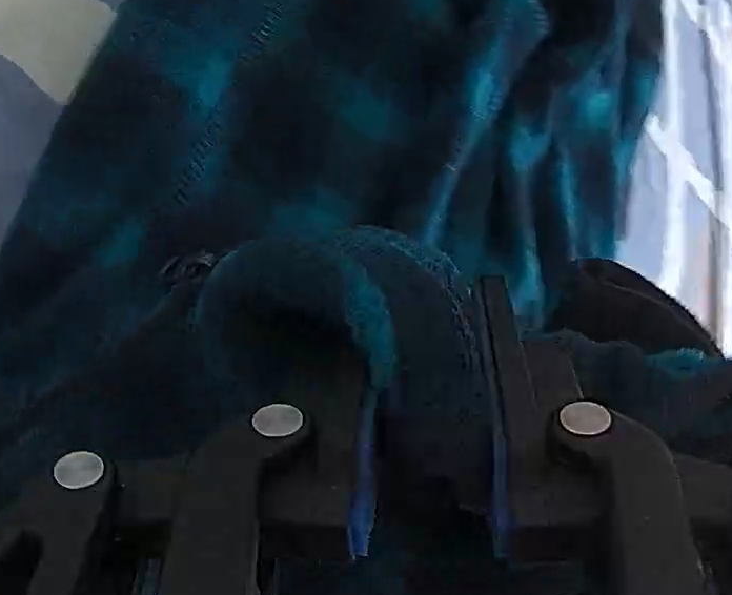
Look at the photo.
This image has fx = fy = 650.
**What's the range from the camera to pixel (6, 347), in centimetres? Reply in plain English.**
From the lens, pixel (6, 347) is about 14.3cm away.

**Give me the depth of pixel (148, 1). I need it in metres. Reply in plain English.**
From where the picture was taken, pixel (148, 1) is about 0.163m away.

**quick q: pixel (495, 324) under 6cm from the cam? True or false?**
False

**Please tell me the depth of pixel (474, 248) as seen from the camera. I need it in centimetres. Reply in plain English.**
The depth of pixel (474, 248) is 24.2cm.

